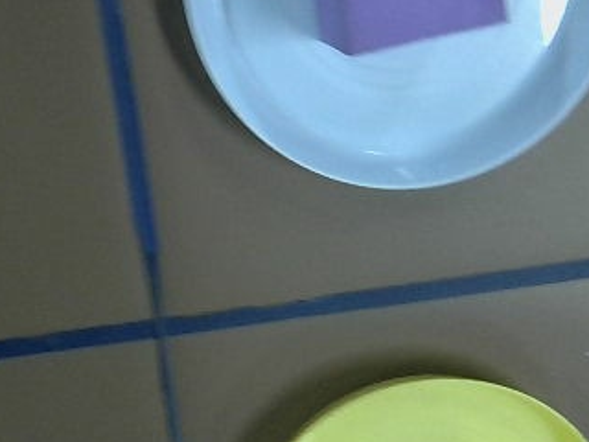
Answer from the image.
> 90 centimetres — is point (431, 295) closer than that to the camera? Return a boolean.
true
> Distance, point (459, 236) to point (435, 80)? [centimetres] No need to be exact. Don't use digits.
eight centimetres
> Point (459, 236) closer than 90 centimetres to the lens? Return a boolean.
true
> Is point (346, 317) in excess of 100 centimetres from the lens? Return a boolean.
false
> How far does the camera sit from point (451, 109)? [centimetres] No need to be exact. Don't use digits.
thirty-nine centimetres
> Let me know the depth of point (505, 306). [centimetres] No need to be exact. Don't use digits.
forty-three centimetres
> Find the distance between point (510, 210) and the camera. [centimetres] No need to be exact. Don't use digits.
forty-one centimetres
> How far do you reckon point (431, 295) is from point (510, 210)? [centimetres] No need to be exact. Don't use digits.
five centimetres
